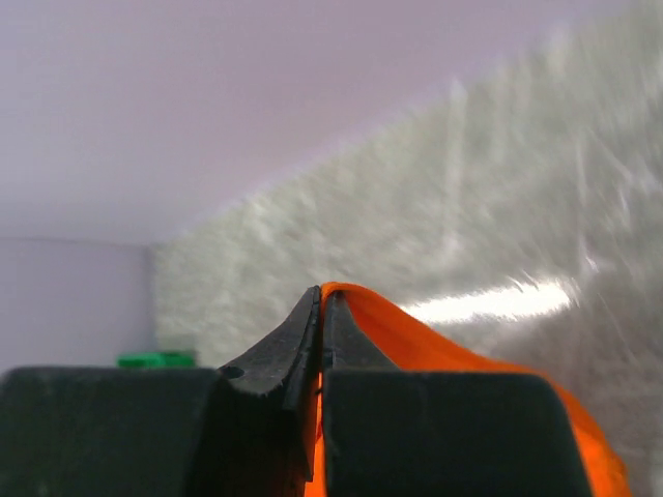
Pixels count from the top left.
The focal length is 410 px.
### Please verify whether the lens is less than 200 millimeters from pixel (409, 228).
no

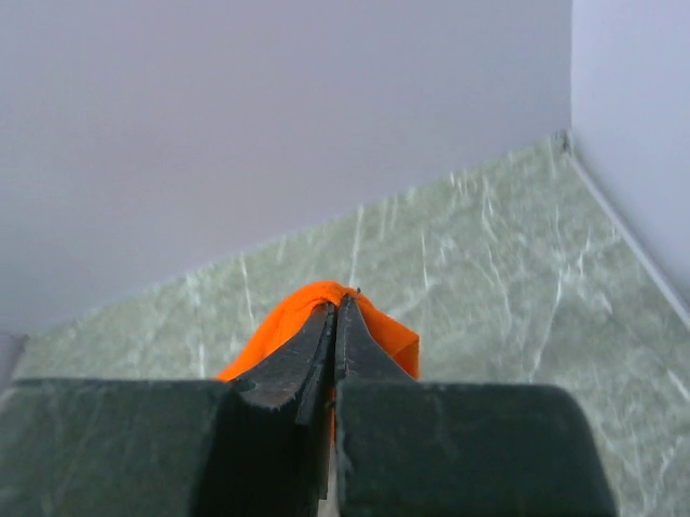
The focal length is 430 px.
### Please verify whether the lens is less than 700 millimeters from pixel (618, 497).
yes

